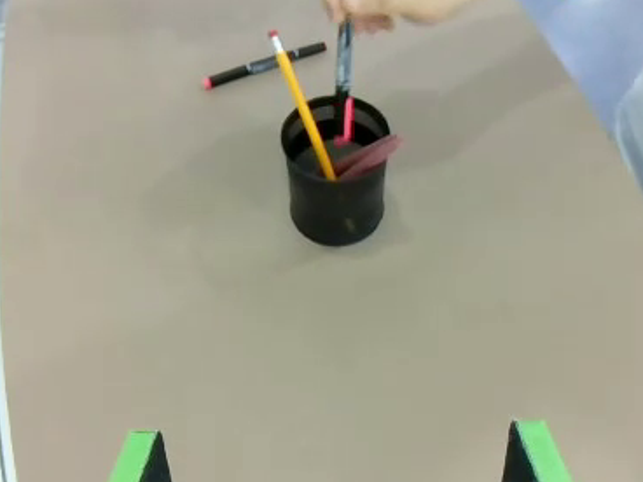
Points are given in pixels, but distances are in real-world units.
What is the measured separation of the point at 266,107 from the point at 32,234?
0.842 ft

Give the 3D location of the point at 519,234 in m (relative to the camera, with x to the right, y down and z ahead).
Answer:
(0.173, -0.006, 0.539)

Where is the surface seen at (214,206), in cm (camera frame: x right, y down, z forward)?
(-9.6, -3.1, 56.1)

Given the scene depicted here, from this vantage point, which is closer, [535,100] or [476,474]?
[476,474]

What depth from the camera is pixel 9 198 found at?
22.63 inches

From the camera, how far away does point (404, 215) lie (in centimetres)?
55.0

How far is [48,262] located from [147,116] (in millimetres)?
179

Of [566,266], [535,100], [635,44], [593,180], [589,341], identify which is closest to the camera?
[589,341]

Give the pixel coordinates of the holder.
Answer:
(339, 173)

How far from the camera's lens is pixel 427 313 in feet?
1.659

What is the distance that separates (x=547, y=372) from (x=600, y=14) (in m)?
1.993

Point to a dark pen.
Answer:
[343, 56]

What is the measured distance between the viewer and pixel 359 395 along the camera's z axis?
0.475 m

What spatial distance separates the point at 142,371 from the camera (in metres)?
0.488

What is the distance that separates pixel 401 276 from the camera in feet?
1.714

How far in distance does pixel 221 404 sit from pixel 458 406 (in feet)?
0.598

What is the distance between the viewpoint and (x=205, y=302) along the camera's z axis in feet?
1.693

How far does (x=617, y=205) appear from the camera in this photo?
551 mm

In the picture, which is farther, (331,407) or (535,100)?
(535,100)
